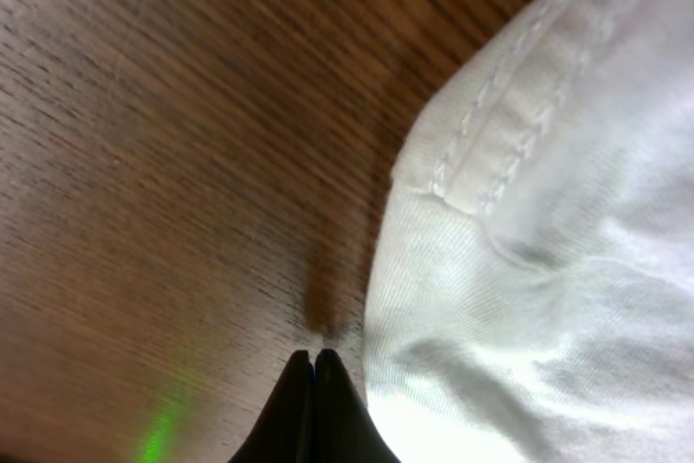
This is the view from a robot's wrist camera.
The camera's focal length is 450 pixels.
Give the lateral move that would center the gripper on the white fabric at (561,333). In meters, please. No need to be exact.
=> From here, 0.05m right.
